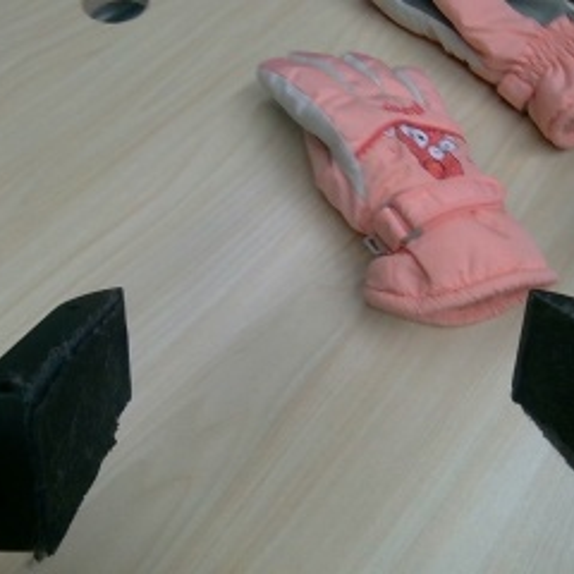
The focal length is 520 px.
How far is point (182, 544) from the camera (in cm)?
23.7
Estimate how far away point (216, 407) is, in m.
0.264
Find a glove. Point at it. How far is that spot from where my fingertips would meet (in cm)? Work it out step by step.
Where the fingertips would meet: at (324, 316), depth ≈ 11.2 cm
Glove: at (458, 266), depth ≈ 25.3 cm
Ahead = object depth − fingertip depth = 25.3 − 11.2 = 14.1 cm
Right of the fingertips ≈ 7.9 cm
Down from the fingertips ≈ -1.6 cm
Total distance = √(ahead² + right² + down²) = √(14.1² + 7.9² + (-1.6)²) = 16.2 cm
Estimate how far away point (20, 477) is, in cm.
6.5
